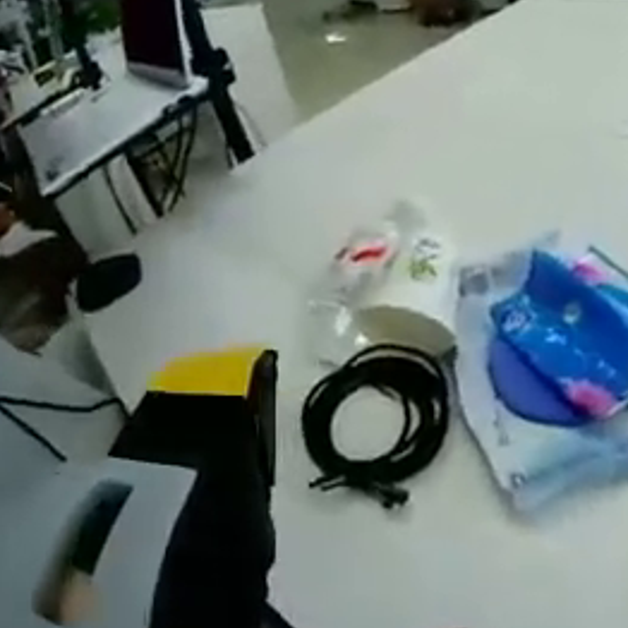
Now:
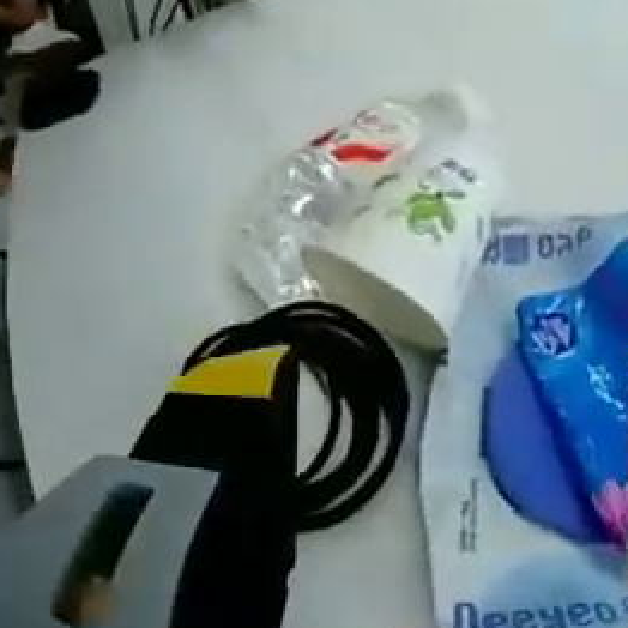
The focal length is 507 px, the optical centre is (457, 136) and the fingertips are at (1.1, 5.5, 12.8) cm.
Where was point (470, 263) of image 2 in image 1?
[454, 294]
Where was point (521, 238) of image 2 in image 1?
[480, 276]
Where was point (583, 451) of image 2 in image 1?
[556, 374]
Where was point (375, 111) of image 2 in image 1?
[363, 228]
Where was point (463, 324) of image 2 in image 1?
[461, 331]
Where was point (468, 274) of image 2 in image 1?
[454, 301]
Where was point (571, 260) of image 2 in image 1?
[512, 277]
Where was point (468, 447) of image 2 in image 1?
[487, 393]
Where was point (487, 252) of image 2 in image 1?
[462, 289]
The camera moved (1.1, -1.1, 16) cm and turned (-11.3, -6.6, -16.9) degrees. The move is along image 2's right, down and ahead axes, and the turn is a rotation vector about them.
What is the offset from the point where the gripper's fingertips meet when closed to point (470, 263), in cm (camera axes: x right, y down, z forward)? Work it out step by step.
Match in image 1: (454, 294)
Lens distortion: small
Corrected for the turn = (454, 294) rotated by (11.3, 6.6, 16.9) degrees = (481, 192)
Parallax in y = 192 − 263 = -71 px
Pixels from centre = 192 − 136 = 56 px
Depth = (focal length × move down − pixels from centre × move ahead) / parallax = (507 × (-1.1) − 56 × 16) / (-71) = (-557.7 − 896) / (-71) = -1453.7 / (-71) = 20.5 cm
Right of the camera = (x − centre x) × depth / focal length = (470 − 457) × 20.5 / 507 = 0.5 cm
Down from the camera = (y − centre y) × depth / focal length = (263 − 136) × 20.5 / 507 = 5.1 cm
Offset = (right, down, depth) − fingertips = (0.5, 5.1, 20.5) − (1.1, 5.5, 12.8) = (-0.6, -0.4, 7.7) cm
Is that point where the fingertips would close? no
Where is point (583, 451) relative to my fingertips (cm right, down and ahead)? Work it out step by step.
Match in image 1: (556, 374)
Lens distortion: too large to triangulate
Depth ≈ 16.4 cm
Right of the camera ≈ 4.9 cm
Down from the camera ≈ 12.2 cm
Offset = (right, down, depth) − fingertips = (4.9, 12.2, 16.4) − (1.1, 5.5, 12.8) = (3.8, 6.7, 3.6) cm
Is that point where the fingertips would close? no
